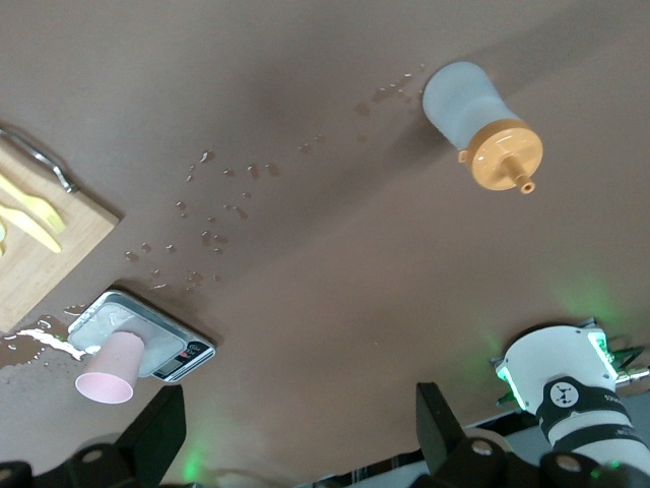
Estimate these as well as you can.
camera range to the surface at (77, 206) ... 49 cm
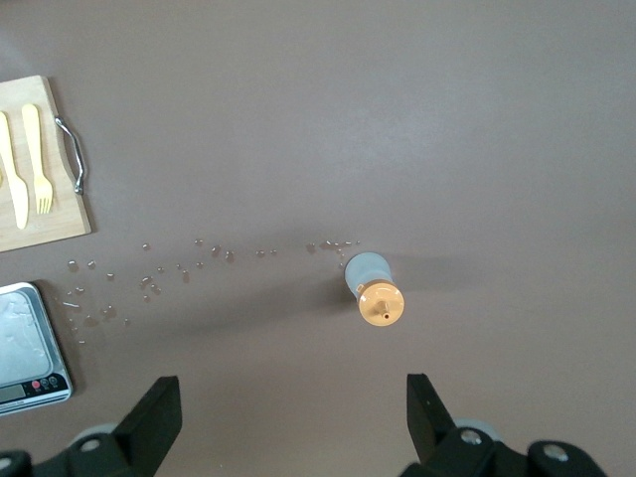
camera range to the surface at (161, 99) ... 57 cm
